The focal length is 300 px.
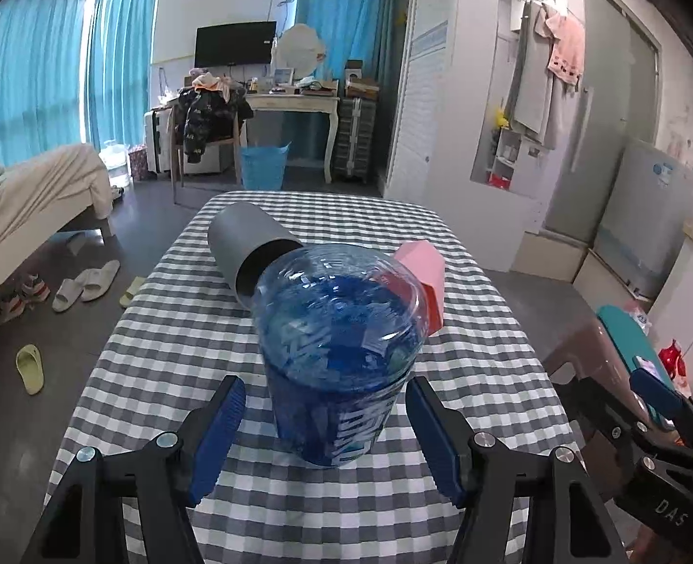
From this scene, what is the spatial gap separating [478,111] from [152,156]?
2533 millimetres

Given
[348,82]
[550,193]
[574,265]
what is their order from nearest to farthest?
1. [550,193]
2. [574,265]
3. [348,82]

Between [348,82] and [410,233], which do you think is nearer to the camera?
[410,233]

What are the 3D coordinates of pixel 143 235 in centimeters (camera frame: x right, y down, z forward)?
(-109.4, -27.3, 133.9)

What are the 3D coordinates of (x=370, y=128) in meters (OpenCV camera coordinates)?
(0.201, -1.173, 2.068)

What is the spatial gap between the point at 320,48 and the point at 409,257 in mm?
2576

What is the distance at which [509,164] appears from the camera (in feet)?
3.80

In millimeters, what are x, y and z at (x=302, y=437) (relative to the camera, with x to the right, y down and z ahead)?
(-20, 73, 126)

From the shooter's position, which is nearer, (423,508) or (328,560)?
(328,560)

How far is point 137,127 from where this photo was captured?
7.420 ft

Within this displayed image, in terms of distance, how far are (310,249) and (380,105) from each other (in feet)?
8.22

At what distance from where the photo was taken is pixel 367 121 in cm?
203.2

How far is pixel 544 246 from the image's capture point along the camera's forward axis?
141.4 centimetres

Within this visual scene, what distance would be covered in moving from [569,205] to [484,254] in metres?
0.64

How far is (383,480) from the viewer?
0.478 feet

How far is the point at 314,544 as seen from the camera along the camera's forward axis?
0.11 m

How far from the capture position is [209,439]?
0.07 meters

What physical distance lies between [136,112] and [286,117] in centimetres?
168.9

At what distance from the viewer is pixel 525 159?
3.738ft

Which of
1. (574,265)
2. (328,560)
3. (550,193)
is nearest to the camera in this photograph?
(328,560)

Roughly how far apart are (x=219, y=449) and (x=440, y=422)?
6.9 cm

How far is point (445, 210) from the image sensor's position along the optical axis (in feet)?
4.20

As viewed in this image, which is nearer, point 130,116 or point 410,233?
point 410,233
